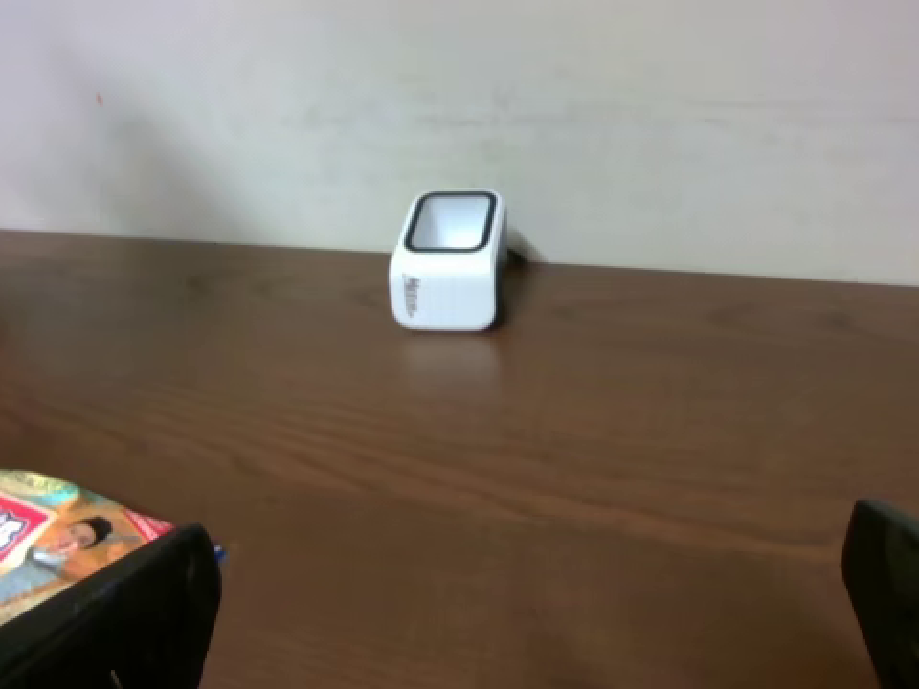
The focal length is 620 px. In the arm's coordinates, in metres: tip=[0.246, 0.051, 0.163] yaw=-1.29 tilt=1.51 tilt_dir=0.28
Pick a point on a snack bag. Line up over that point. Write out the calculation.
Snack bag: pixel (12, 534)
Where the gripper would land: below the picture
Gap right in the picture ≈ -0.249 m
Gap up in the picture ≈ 0.148 m
Picture right, in the arm's axes = (cos(yaw), sin(yaw)) = (cos(-1.29), sin(-1.29)) = (0.277, -0.961)
Picture up, in the arm's axes = (-sin(yaw), cos(yaw)) = (0.961, 0.277)
Move = gap right * picture right + gap up * picture up = -0.249 * (0.277, -0.961) + 0.148 * (0.961, 0.277) = (0.073, 0.280) m
Goal = tip + move = (0.246, 0.051) + (0.073, 0.280) = (0.319, 0.331) m
Length of the move = sqrt(0.073^2 + 0.280^2) = 0.289 m
Already lined up (within 0.02 m)? 0.289 >= 0.02, so no
